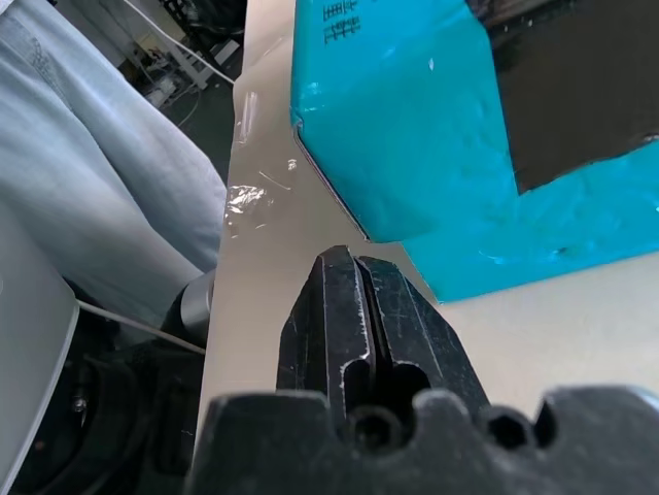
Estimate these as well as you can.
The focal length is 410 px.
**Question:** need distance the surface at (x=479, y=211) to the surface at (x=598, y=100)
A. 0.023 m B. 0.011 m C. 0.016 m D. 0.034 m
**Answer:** D

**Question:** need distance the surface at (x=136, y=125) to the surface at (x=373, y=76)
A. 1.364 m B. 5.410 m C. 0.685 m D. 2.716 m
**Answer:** C

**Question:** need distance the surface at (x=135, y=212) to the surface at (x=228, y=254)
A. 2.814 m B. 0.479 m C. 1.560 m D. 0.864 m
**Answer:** B

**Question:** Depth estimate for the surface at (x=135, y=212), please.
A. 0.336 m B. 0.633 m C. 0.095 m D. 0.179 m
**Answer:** B

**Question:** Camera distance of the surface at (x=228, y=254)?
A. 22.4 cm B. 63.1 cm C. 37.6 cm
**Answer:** A

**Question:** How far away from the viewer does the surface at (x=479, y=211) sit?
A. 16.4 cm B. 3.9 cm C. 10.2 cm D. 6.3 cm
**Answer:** C

